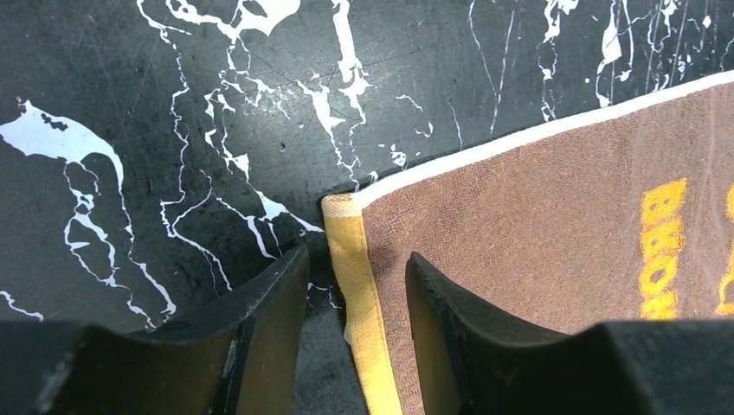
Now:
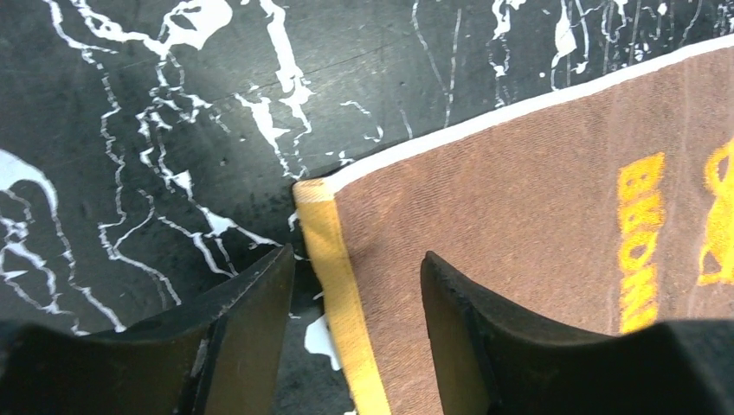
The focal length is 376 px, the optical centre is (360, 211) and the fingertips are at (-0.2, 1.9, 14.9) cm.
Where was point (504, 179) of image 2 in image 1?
[528, 199]
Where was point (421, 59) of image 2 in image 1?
[474, 58]
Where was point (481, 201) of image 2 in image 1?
[505, 220]
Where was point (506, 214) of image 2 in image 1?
[529, 235]
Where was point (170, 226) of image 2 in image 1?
[227, 208]
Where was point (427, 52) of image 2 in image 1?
[480, 51]
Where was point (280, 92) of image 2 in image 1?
[340, 81]
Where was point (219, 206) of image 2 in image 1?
[273, 190]
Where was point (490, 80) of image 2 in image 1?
[537, 83]
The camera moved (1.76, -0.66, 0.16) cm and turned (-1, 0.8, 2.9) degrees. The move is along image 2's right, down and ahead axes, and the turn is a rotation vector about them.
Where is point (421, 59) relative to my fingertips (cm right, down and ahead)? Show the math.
Same point in image 1: (474, 58)
Lens distortion: small
With the camera's turn undone = (474, 58) rotated by (1, -0.8, -2.9) degrees = (461, 45)
Shift in x = 461 - 421 = 40 px
Pixels from centre = 461 - 360 = 101 px
Depth = (focal length * move right - pixels from centre * move ahead) / shift = (376 * 1.76 - 101 * 0.16) / 40 = (661.76 - 16.16) / 40 = 645.6 / 40 = 16.1 cm
Right of the camera = (x - centre x) * depth / focal length = (421 - 360) * 16.1 / 376 = 2.6 cm
Down from the camera = (y - centre y) * depth / focal length = (59 - 211) * 16.1 / 376 = -6.5 cm
Offset = (right, down, depth) - fingertips = (2.6, -6.5, 16.1) - (-0.2, 1.9, 14.9) = (2.8, -8.4, 1.2) cm
Between the fingers? no
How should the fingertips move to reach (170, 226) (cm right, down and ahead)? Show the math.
Same point in image 1: (227, 208)
Lens distortion: small
With the camera's turn undone = (227, 208) rotated by (1, -0.8, -2.9) degrees = (221, 208)
Shift in x = 221 - 170 = 51 px
Pixels from centre = 221 - 360 = -139 px
Depth = (focal length * move right - pixels from centre * move ahead) / shift = (376 * 1.76 - (-139) * 0.16) / 51 = (661.76 - (-22.24)) / 51 = 684 / 51 = 13.4 cm
Right of the camera = (x - centre x) * depth / focal length = (170 - 360) * 13.4 / 376 = -6.8 cm
Down from the camera = (y - centre y) * depth / focal length = (226 - 211) * 13.4 / 376 = 0.5 cm
Offset = (right, down, depth) - fingertips = (-6.8, 0.5, 13.4) - (-0.2, 1.9, 14.9) = (-6.6, -1.4, -1.5) cm
Between the fingers? no
